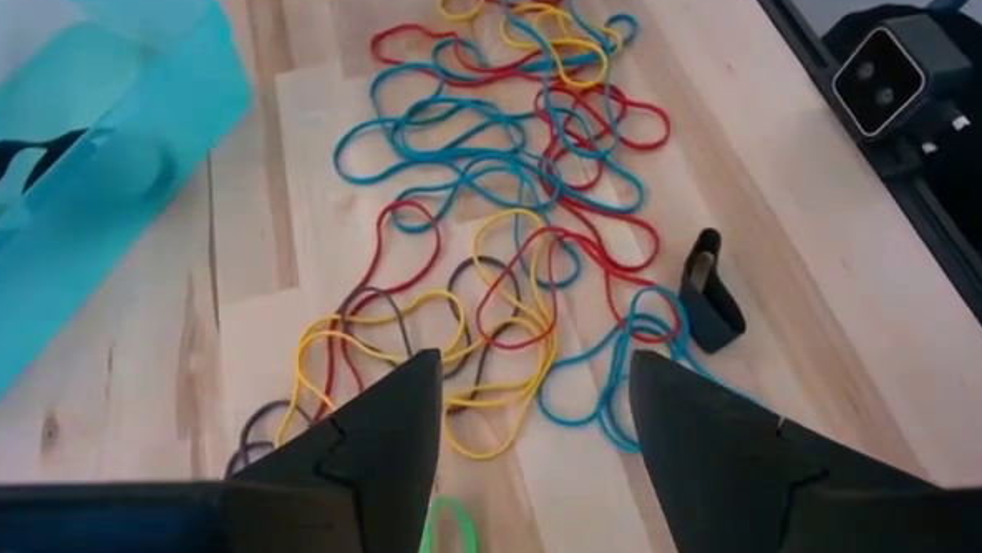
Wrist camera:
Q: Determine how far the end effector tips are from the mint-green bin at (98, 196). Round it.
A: 26 cm.
